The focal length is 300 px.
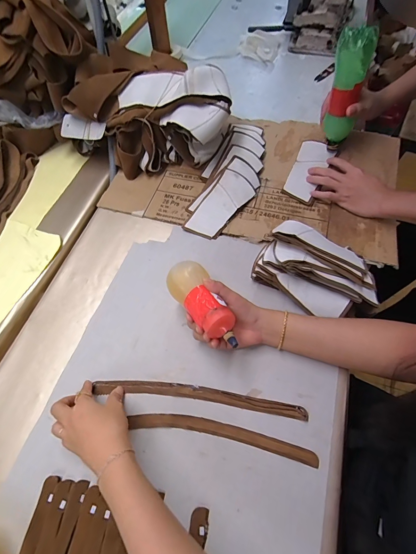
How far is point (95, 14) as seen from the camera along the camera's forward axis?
0.596m

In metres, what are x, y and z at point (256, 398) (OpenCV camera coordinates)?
(0.070, 0.176, 0.440)

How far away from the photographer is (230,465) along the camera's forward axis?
401 millimetres

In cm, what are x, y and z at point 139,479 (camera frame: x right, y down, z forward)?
(-7.1, 20.8, 31.1)

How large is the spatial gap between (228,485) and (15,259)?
1.735 ft

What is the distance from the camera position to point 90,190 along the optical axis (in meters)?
0.665

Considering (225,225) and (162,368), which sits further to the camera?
(225,225)

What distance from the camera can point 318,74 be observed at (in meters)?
0.813

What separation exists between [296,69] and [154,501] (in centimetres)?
101.1

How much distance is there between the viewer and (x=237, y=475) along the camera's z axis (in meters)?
0.395

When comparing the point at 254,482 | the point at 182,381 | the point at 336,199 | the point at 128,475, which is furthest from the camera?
the point at 336,199

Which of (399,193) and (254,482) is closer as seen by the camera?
(254,482)

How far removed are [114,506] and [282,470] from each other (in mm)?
214

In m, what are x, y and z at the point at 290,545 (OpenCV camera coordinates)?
(0.097, 0.317, 0.360)

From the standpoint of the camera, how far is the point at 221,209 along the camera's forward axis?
60.0cm

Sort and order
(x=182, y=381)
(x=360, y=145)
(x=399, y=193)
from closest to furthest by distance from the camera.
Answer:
(x=182, y=381) → (x=399, y=193) → (x=360, y=145)

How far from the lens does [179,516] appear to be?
14.64 inches

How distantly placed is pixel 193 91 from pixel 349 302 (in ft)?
1.553

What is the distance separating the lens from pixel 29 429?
1.420ft

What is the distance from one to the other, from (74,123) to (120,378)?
1.766 ft

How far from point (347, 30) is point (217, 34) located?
581 mm

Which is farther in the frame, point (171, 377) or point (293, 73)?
point (293, 73)

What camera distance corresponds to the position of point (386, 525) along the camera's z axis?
1.188 feet
